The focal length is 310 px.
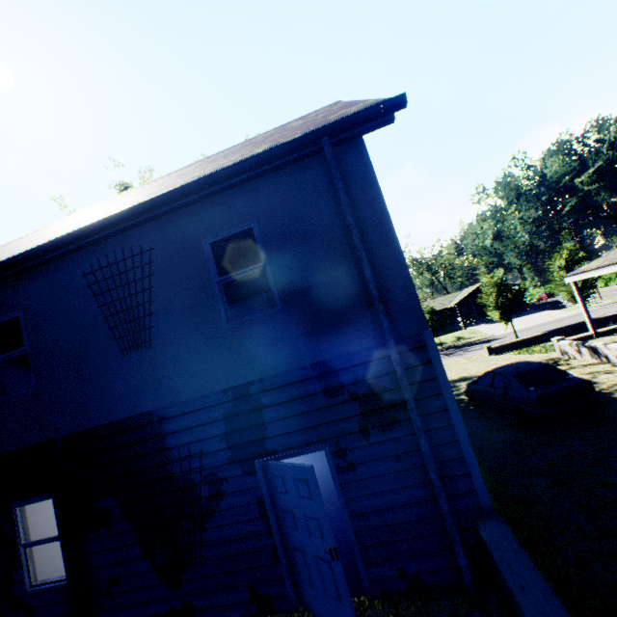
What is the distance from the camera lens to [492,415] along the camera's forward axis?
11.3m

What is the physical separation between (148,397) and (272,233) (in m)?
3.57

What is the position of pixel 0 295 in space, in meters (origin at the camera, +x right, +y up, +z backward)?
(-6.17, 0.26, -6.18)

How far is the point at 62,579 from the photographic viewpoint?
553 cm

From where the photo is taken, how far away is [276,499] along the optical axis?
485 centimetres

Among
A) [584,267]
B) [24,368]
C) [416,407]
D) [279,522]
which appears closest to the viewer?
[416,407]

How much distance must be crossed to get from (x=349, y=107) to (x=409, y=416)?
20.4ft

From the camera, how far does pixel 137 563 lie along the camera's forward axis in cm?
524

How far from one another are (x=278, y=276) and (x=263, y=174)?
5.74ft

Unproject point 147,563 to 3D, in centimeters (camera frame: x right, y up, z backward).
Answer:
(-271, -430, -520)

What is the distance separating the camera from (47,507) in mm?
7957

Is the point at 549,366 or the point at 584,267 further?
the point at 584,267

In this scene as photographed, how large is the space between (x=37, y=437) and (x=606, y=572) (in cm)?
954

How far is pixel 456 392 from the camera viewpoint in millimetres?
15375

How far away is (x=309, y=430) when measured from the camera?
15.9 ft

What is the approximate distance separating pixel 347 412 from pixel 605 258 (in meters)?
17.5

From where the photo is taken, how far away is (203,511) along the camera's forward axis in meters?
5.07

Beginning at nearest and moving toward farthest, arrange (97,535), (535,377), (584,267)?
1. (97,535)
2. (535,377)
3. (584,267)

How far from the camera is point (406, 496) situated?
14.8 feet

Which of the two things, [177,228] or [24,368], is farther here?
[24,368]

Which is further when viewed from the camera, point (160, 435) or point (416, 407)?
point (160, 435)

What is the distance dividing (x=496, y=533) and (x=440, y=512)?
712 mm

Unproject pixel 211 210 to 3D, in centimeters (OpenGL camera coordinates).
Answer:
(-170, 172, -541)
